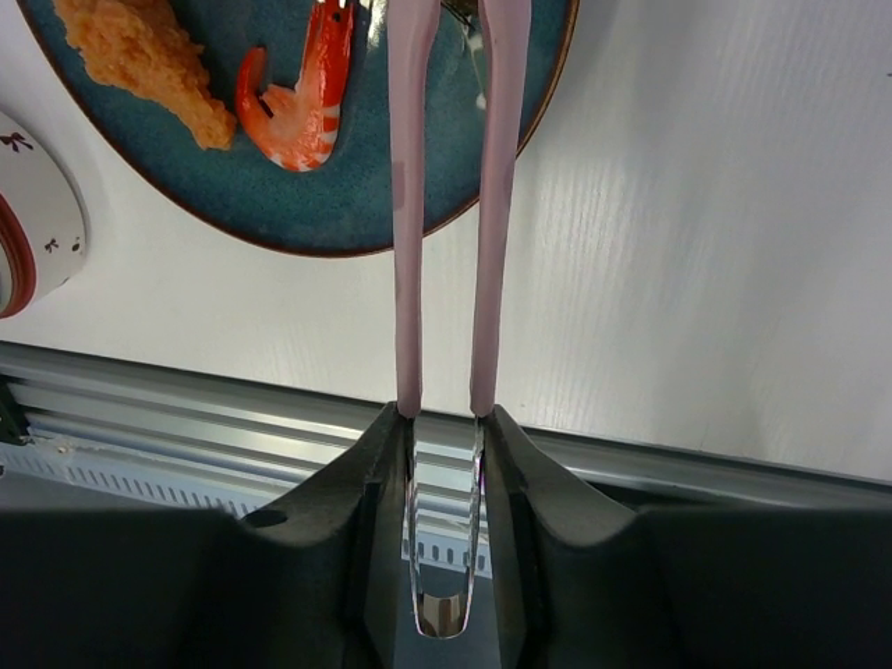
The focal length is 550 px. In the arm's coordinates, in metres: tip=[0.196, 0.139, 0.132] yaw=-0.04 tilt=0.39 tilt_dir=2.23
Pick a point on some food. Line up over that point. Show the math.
Food: pixel (134, 48)
Spot straight below the gripper: (516, 239)
Offset right in the image ≈ -0.136 m
Offset up in the image ≈ 0.081 m
Image right, in the arm's axes = (cos(yaw), sin(yaw)) = (cos(-0.04), sin(-0.04)) = (0.999, -0.040)
Image up, in the arm's axes = (-sin(yaw), cos(yaw)) = (0.040, 0.999)
Move = offset right × image right + offset up × image up = -0.136 × (0.999, -0.040) + 0.081 × (0.040, 0.999) = (-0.133, 0.086) m
Target = tip + move = (0.196, 0.139) + (-0.133, 0.086) = (0.063, 0.225) m
Distance to move = √((-0.133)² + 0.086²) = 0.158 m
Lined up before moving (within 0.02 m)? 0.158 ≥ 0.02, so no
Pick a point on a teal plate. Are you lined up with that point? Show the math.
Teal plate: pixel (329, 212)
Spot straight below the gripper: (516, 239)
Offset right in the image ≈ -0.081 m
Offset up in the image ≈ 0.015 m
Image right, in the arm's axes = (cos(yaw), sin(yaw)) = (cos(-0.04), sin(-0.04)) = (0.999, -0.040)
Image up, in the arm's axes = (-sin(yaw), cos(yaw)) = (0.040, 0.999)
Move = offset right × image right + offset up × image up = -0.081 × (0.999, -0.040) + 0.015 × (0.040, 0.999) = (-0.080, 0.018) m
Target = tip + move = (0.196, 0.139) + (-0.080, 0.018) = (0.116, 0.157) m
Distance to move = √((-0.080)² + 0.018²) = 0.082 m
Lined up (within 0.02 m)? 0.082 ≥ 0.02, so no
